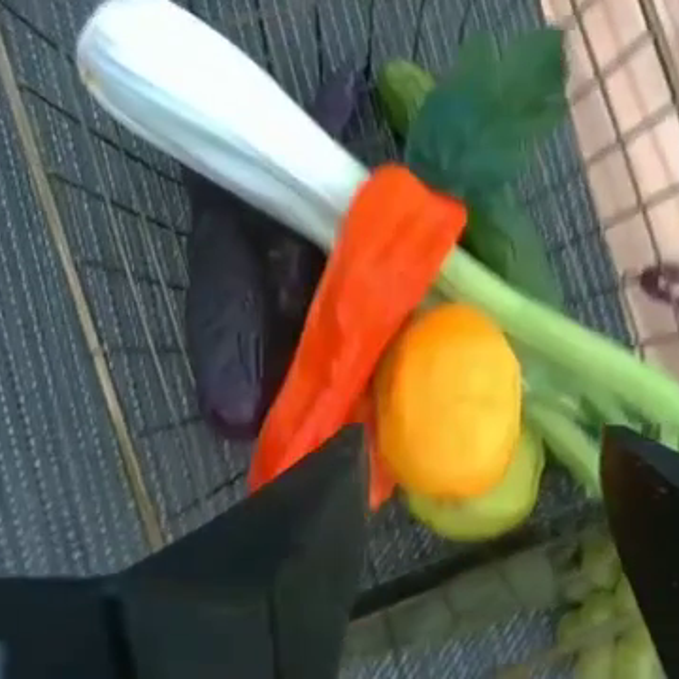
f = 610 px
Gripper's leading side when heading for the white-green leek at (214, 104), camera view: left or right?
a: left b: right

a: left

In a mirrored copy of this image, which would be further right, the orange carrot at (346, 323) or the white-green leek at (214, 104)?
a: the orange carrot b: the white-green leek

b: the white-green leek

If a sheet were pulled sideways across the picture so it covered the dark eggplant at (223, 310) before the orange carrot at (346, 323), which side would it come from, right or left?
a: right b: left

b: left

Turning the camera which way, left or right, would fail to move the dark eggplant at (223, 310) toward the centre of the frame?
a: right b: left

a: right

